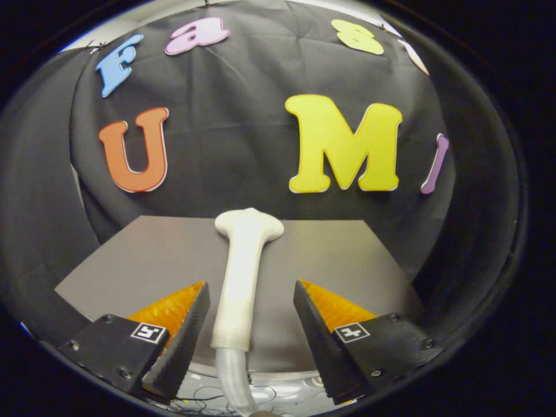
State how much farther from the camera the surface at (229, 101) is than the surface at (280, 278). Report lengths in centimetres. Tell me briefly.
18 cm behind.
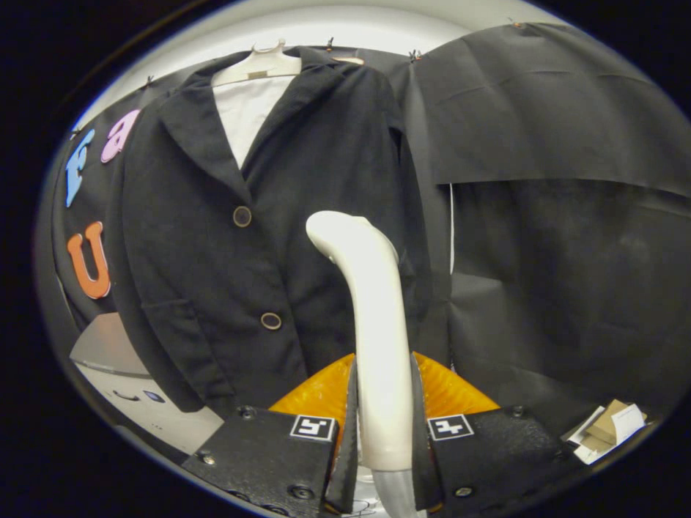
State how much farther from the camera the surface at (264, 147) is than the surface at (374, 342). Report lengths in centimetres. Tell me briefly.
11 cm behind.
